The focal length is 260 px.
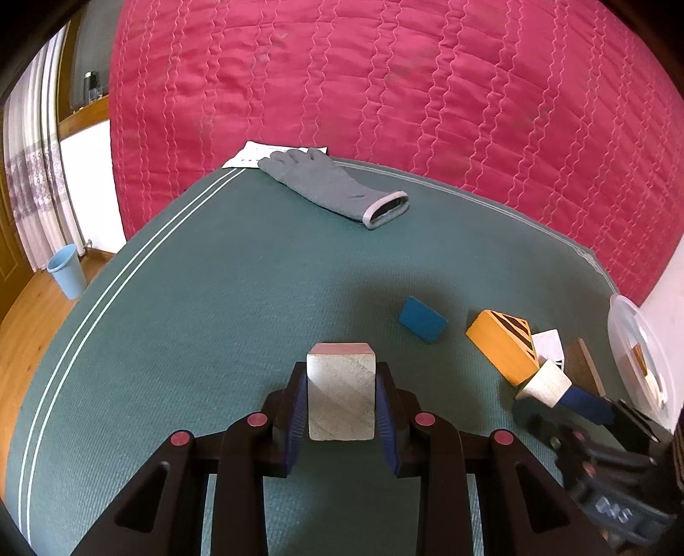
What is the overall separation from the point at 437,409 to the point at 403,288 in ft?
0.324

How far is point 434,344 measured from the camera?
6.75 inches

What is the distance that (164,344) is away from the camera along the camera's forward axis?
13.7 cm

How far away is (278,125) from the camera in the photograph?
0.366 m

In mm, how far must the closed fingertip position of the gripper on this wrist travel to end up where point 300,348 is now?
36

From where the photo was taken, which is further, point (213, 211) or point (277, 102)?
point (277, 102)

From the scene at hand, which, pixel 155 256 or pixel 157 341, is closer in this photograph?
pixel 157 341

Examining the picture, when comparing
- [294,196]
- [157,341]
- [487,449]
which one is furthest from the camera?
[294,196]

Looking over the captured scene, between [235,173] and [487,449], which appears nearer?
[487,449]

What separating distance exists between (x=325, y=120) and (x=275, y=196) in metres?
0.199

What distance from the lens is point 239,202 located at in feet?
0.851

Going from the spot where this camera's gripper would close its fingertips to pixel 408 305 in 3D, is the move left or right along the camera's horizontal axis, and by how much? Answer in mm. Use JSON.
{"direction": "right", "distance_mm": 42}

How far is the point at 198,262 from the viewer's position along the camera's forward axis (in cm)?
18.9

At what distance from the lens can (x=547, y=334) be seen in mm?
161

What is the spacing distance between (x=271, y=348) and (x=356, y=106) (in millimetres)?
392

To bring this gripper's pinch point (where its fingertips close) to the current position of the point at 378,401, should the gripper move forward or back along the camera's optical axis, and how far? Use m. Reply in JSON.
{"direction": "back", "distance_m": 0.030}

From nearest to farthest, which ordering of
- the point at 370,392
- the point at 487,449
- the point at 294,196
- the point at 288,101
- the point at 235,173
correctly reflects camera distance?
the point at 487,449 < the point at 370,392 < the point at 294,196 < the point at 235,173 < the point at 288,101

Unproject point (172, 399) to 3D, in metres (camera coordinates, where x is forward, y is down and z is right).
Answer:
(0.117, 0.055, -0.095)

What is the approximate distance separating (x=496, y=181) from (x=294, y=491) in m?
0.516

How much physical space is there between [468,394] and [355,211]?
0.183m

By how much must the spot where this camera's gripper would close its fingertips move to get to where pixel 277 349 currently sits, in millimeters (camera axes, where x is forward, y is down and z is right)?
(21, -5, -39)

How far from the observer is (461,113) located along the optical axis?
31.9 centimetres

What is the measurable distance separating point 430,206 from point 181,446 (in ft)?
1.151

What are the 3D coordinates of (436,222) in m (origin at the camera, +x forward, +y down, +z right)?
(0.292, -0.093, 0.111)

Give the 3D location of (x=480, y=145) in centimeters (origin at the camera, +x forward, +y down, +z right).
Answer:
(34.9, -26.6, 23.5)

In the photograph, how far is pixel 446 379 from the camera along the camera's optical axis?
15.4 centimetres

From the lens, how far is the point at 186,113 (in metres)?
0.340
